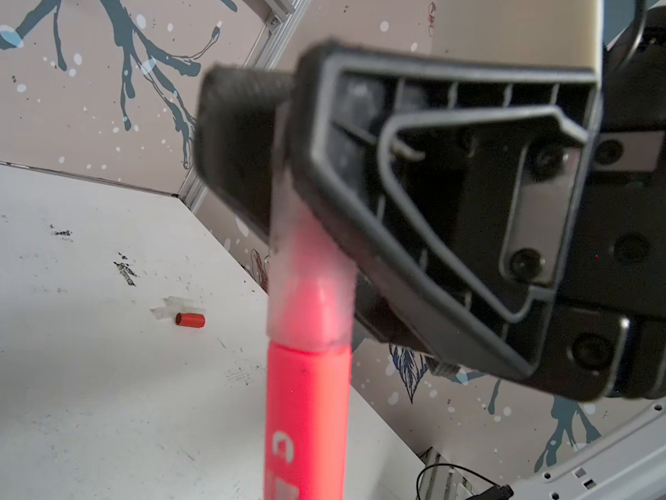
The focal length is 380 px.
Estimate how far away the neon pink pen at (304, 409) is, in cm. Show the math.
True size ≈ 1.4 cm
Edges: (266, 408), (348, 411)
Size in pixels = √((348 − 266)² + (411 − 408)²) = 82 px
Distance = focal length × true size / size in pixels = 380 × 1.4 / 82 = 6.5 cm
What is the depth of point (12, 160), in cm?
58.7
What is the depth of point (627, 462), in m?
0.339
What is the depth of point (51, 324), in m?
0.394
